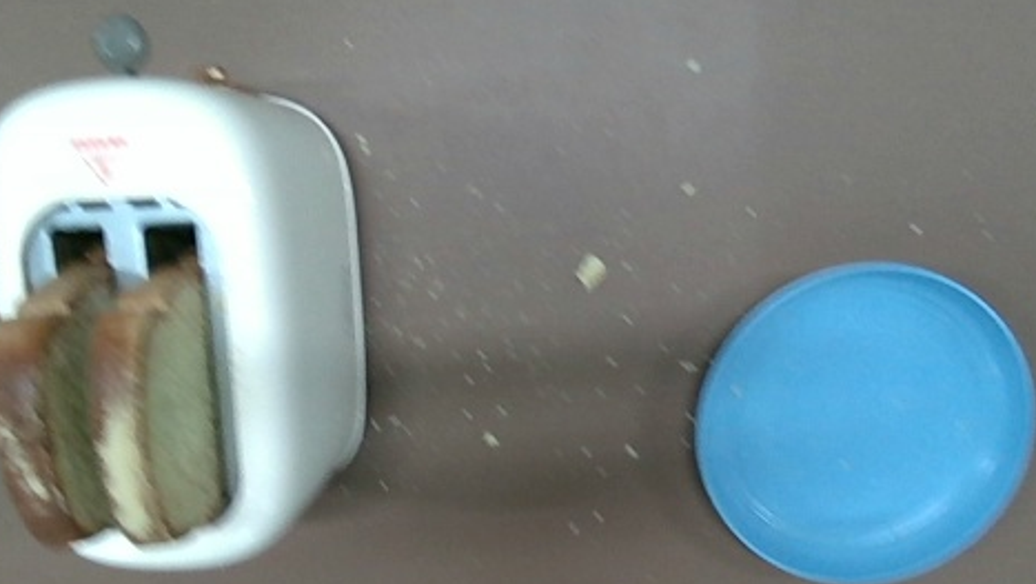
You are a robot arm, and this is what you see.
In the photo, the bread slice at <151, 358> appears, relative to the blue plate at <866, 409>, more to the left.
Pushing the bread slice to the blue plate at <866, 409> moves it, in depth from the camera, farther
